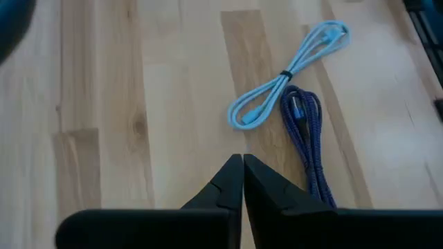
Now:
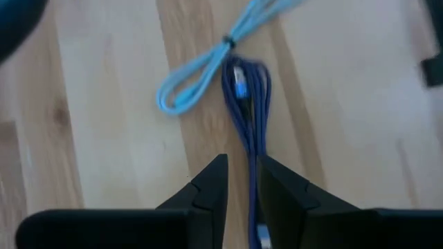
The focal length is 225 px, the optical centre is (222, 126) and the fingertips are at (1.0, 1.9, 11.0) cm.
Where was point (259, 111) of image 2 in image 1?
[313, 130]
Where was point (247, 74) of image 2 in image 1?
[302, 101]
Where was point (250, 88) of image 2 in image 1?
[307, 114]
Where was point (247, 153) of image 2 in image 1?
[304, 167]
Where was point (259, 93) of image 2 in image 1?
[312, 115]
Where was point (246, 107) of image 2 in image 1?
[302, 126]
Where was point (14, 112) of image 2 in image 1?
[98, 121]
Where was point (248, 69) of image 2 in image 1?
[304, 96]
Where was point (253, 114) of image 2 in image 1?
[308, 132]
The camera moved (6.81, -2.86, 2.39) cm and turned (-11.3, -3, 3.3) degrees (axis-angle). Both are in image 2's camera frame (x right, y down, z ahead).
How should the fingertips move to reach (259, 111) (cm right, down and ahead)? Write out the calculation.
Same point in image 1: (313, 130)
Lens distortion: small
Without the rotation = (313, 130) rotated by (11.3, 3, -3.3) degrees = (328, 79)
Shift in x = 328 - 259 = 69 px
Pixels from centre = 328 - 222 = 106 px
Depth = (focal length * move right - pixels from centre * move ahead) / shift = (225 * 6.81 - 106 * 2.39) / 69 = (1532.25 - 253.34) / 69 = 1278.91 / 69 = 18.5 cm
Right of the camera = (x - centre x) * depth / focal length = (259 - 222) * 18.5 / 225 = 3.0 cm
Down from the camera = (y - centre y) * depth / focal length = (111 - 126) * 18.5 / 225 = -1.2 cm
Offset = (right, down, depth) - fingertips = (3.0, -1.2, 18.5) - (1.0, 1.9, 11.0) = (2.0, -3.1, 7.5) cm
Between the fingers? no
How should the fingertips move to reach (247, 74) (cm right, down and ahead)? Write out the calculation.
Same point in image 1: (302, 101)
Lens distortion: small
Without the rotation = (302, 101) rotated by (11.3, 3, -3.3) degrees = (317, 48)
Shift in x = 317 - 247 = 70 px
Pixels from centre = 317 - 222 = 95 px
Depth = (focal length * move right - pixels from centre * move ahead) / shift = (225 * 6.81 - 95 * 2.39) / 70 = (1532.25 - 227.05) / 70 = 1305.2 / 70 = 18.6 cm
Right of the camera = (x - centre x) * depth / focal length = (247 - 222) * 18.6 / 225 = 2.1 cm
Down from the camera = (y - centre y) * depth / focal length = (74 - 126) * 18.6 / 225 = -4.3 cm
Offset = (right, down, depth) - fingertips = (2.1, -4.3, 18.6) - (1.0, 1.9, 11.0) = (1.1, -6.2, 7.6) cm
Between the fingers? no
